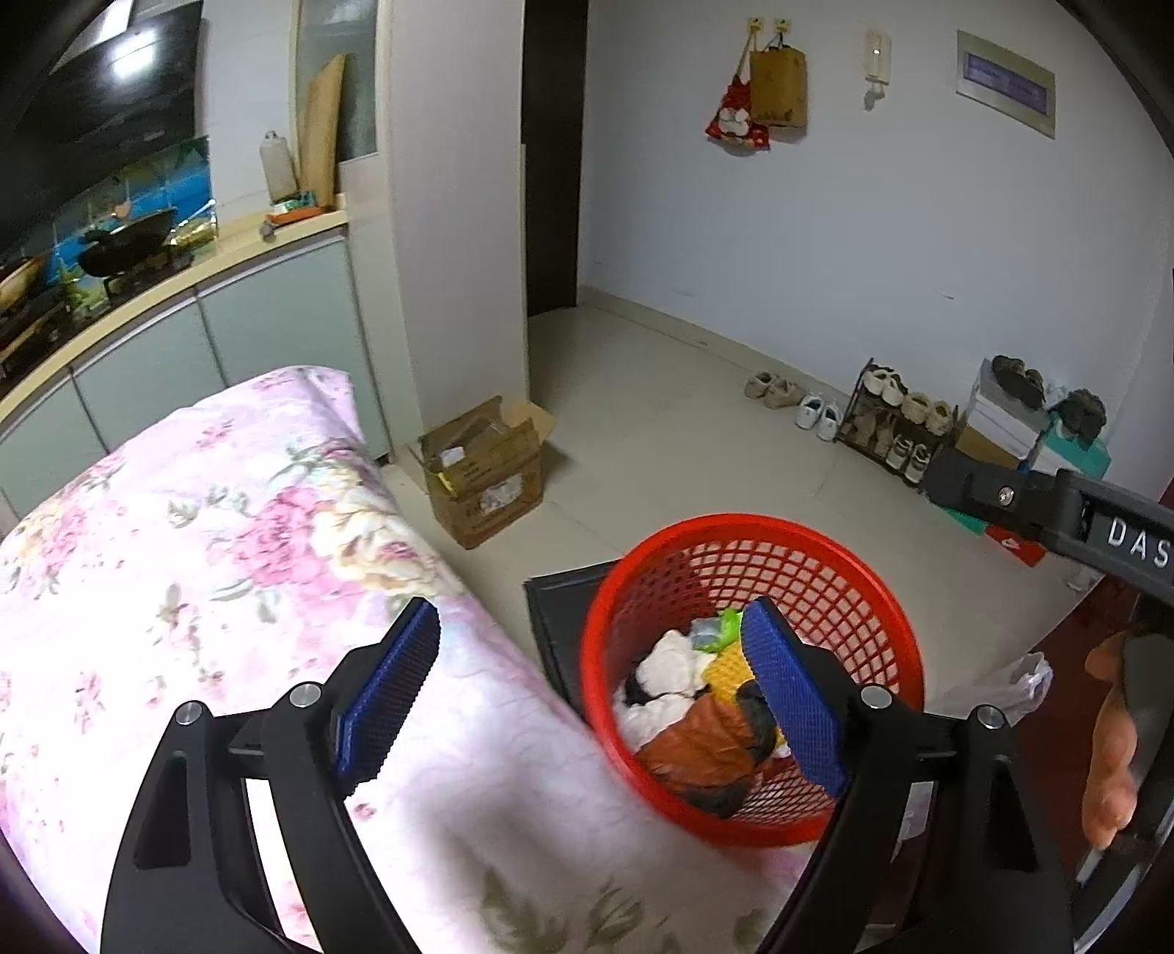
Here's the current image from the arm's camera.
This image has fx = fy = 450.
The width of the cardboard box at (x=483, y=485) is twelve inches.
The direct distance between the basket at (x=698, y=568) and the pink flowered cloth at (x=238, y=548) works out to twelve inches.
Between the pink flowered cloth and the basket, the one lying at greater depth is the basket.
